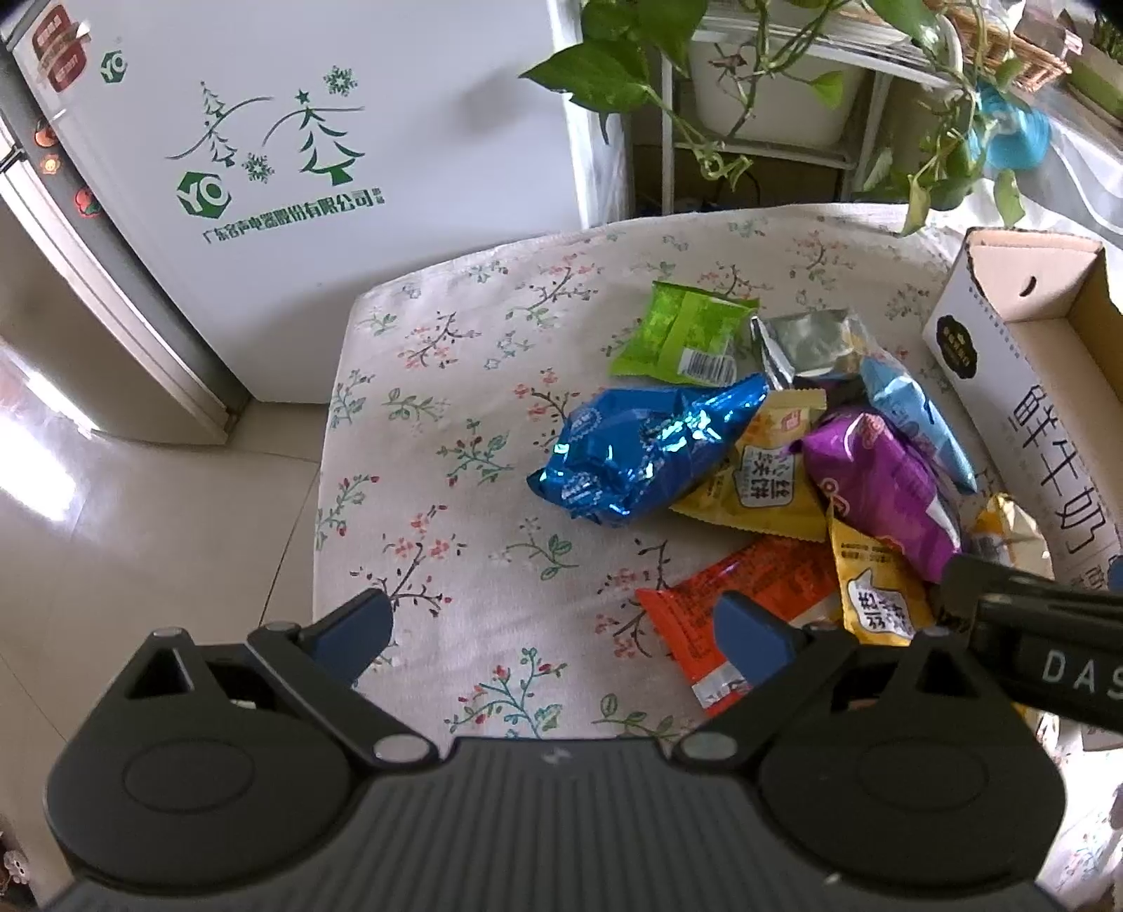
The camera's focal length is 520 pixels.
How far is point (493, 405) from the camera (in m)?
0.289
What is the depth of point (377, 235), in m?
0.383
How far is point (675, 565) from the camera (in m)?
0.225
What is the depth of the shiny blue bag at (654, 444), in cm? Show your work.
True size ≈ 4.9 cm
Edges: (617, 388), (686, 491)
Size in pixels = √((686 − 617)² + (491 − 388)²) = 124 px
Depth = focal length × true size ÷ size in pixels = 520 × 4.9 ÷ 124 = 20.5 cm
